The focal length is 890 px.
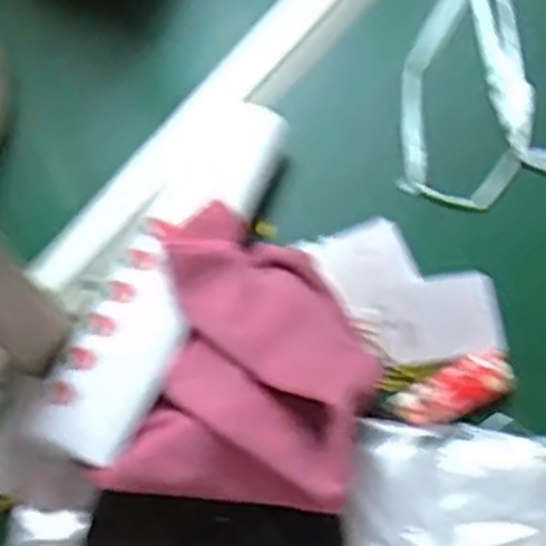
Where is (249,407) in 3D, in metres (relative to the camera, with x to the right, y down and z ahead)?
(-0.013, 0.071, 0.469)

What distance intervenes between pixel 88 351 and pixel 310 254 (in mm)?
141

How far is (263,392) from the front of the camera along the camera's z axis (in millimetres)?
471

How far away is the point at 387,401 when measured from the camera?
0.52 meters

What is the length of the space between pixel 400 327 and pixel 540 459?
10.9 centimetres

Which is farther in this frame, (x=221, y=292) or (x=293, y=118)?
(x=293, y=118)

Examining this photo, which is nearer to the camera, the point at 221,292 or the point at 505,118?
the point at 221,292

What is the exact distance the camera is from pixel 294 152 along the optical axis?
575 millimetres

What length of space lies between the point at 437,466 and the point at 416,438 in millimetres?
20

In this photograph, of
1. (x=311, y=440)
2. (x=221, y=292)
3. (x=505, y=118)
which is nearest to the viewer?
(x=311, y=440)

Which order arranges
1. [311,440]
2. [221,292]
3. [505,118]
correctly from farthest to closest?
[505,118] > [221,292] > [311,440]

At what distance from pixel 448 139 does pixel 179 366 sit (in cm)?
22.7

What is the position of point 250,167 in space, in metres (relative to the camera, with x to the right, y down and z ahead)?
(-0.013, -0.062, 0.535)

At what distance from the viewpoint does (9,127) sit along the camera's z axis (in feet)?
1.95

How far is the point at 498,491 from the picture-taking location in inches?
19.16

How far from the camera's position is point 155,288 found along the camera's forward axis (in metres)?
0.51

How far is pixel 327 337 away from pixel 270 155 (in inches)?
4.92

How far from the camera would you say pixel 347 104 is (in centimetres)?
58.2

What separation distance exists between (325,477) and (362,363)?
0.208 ft

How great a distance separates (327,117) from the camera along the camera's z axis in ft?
1.91

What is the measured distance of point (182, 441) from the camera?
47.3 centimetres

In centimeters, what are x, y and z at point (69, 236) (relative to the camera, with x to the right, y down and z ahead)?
(-12.5, -2.2, 55.5)
